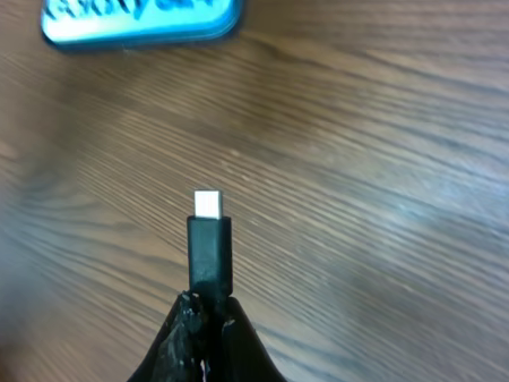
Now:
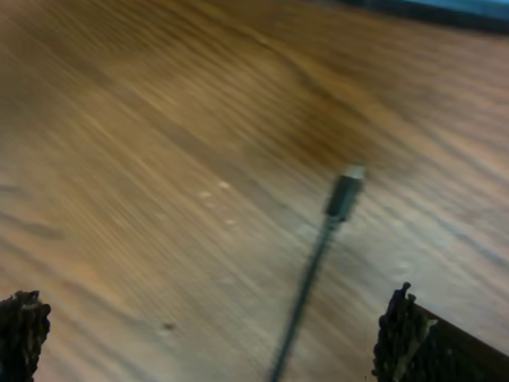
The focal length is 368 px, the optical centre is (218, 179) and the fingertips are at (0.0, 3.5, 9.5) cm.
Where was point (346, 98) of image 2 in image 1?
[309, 55]
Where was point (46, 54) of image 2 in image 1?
[91, 99]
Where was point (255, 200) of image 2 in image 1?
[260, 156]
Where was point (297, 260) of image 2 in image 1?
[304, 193]
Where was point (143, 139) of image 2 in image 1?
[171, 138]
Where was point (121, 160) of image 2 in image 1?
[161, 158]
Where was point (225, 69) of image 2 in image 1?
[213, 65]
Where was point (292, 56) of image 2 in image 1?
[261, 37]
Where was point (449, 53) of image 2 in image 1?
out of view
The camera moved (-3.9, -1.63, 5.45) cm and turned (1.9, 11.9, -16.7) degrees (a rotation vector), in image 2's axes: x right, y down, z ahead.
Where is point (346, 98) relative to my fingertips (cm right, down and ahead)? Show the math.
Match in image 1: (309, 55)
Lens distortion: small
With the camera's turn undone = (309, 55) rotated by (-1.9, -11.9, 16.7) degrees = (260, 92)
Disparity in x = 260 - 346 = -86 px
Pixels from centre = 260 - 218 = 42 px
Depth = (focal length * move right - pixels from centre * move ahead) / disparity = (368 * (-3.9) - 42 * 5.45) / (-86) = (-1435.2 - 228.9) / (-86) = -1664.1 / (-86) = 19.3 cm
Right of the camera = (x - centre x) * depth / focal length = (346 - 218) * 19.3 / 368 = 6.7 cm
Down from the camera = (y - centre y) * depth / focal length = (98 - 179) * 19.3 / 368 = -4.2 cm
From the fingertips = (right, down, depth) - fingertips = (6.7, -4.2, 19.3) - (0.0, 3.5, 9.5) = (6.7, -7.7, 9.8) cm
Would closing now pinch that exact spot? no
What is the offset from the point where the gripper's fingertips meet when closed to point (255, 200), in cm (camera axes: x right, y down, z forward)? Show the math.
Match in image 1: (260, 156)
Lens distortion: small
With the camera's turn undone = (260, 156) rotated by (-1.9, -11.9, 16.7) degrees = (187, 170)
Disparity in x = 187 - 255 = -68 px
Pixels from centre = 187 - 218 = -31 px
Depth = (focal length * move right - pixels from centre * move ahead) / disparity = (368 * (-3.9) - (-31) * 5.45) / (-68) = (-1435.2 - (-168.95)) / (-68) = -1266.25 / (-68) = 18.6 cm
Right of the camera = (x - centre x) * depth / focal length = (255 - 218) * 18.6 / 368 = 1.9 cm
Down from the camera = (y - centre y) * depth / focal length = (200 - 179) * 18.6 / 368 = 1.1 cm
From the fingertips = (right, down, depth) - fingertips = (1.9, 1.1, 18.6) - (0.0, 3.5, 9.5) = (1.9, -2.4, 9.1) cm
Would closing now pinch that exact spot? no
